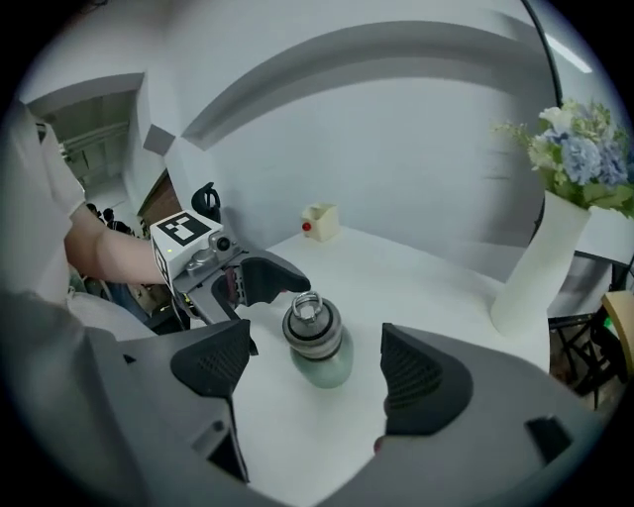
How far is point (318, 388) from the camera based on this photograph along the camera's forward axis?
179mm

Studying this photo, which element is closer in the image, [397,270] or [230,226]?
[397,270]

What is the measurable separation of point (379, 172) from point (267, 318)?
65.9 cm

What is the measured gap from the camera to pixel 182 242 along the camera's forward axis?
5.46 inches

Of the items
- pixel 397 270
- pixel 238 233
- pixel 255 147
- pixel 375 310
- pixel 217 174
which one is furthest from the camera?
pixel 238 233

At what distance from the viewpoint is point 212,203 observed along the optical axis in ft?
2.890

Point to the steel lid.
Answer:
(311,324)

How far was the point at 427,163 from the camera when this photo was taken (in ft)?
1.498

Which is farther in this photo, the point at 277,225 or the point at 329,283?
the point at 277,225

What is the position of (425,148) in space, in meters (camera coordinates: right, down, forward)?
(0.414, -0.400, 0.427)

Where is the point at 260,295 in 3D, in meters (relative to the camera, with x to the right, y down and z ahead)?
(-0.088, 0.066, 0.219)

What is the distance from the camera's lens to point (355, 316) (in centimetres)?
27.3

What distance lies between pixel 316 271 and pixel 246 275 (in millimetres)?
234

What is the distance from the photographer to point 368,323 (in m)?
0.255

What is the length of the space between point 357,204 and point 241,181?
0.781 m

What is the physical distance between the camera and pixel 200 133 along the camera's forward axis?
0.745 metres

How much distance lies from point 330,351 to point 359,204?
0.661m

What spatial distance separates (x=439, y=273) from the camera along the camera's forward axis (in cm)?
29.6
